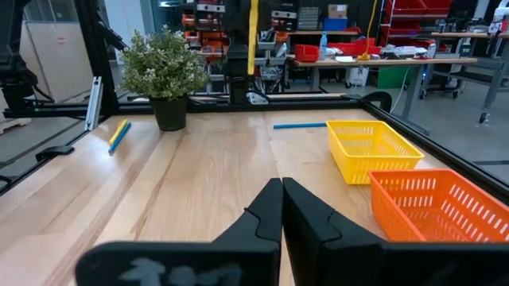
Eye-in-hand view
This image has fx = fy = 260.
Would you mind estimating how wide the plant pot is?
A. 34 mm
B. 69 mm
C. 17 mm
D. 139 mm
B
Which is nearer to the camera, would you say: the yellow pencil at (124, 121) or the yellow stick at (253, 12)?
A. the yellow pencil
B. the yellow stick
B
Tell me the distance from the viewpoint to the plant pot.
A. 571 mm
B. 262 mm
A
